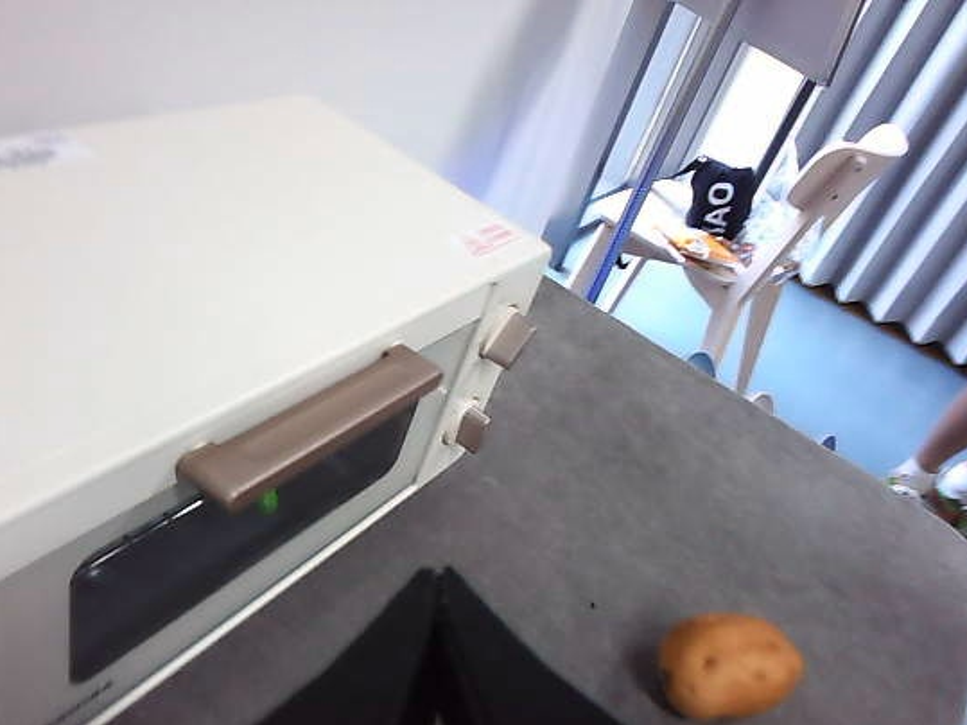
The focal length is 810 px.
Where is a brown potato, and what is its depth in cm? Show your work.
Location: (731, 664)
Opposite edges: (663, 681), (795, 648)
Size in pixels = √((795 - 663)² + (681 - 648)²) = 136 px
Real size ≈ 8.7 cm
Depth = focal length × real size / size in pixels = 810 × 8.7 / 136 = 51.8 cm
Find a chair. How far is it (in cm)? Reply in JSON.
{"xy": [826, 182], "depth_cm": 160.7}
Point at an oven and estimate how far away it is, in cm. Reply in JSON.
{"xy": [205, 341], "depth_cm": 32.7}
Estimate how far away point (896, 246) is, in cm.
293.0
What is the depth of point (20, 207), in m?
0.35
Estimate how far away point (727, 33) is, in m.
1.07
